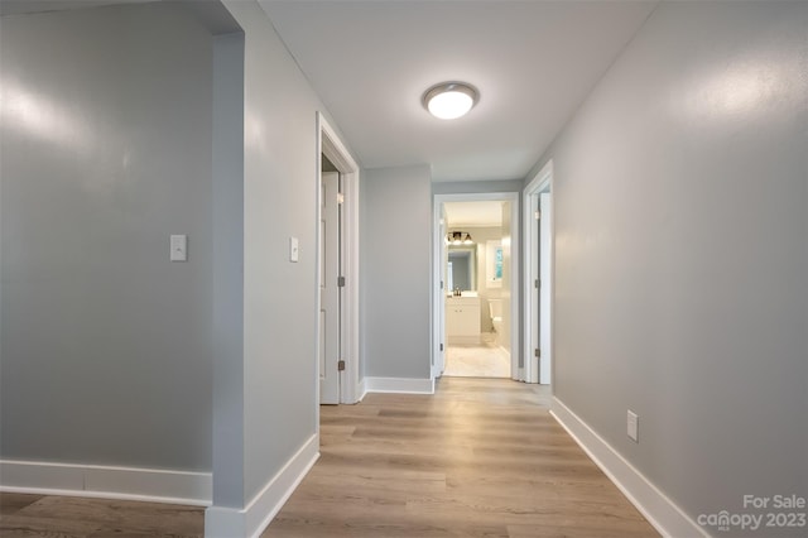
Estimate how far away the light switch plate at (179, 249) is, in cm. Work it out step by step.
Edge pixels: (178, 234), (178, 261)
Physical span ≈ 12.4 cm
Apparent span = 261 - 234 = 27 px
Focal length ≈ 330 px
Distance = focal length * physical span / apparent span = 330 * 12.4 / 27 = 151.6 cm
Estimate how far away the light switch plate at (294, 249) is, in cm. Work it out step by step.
Edge pixels: (294, 237), (294, 262)
Physical span ≈ 13.0 cm
Apparent span = 262 - 237 = 25 px
Distance = focal length * physical span / apparent span = 330 * 13.0 / 25 = 171.6 cm
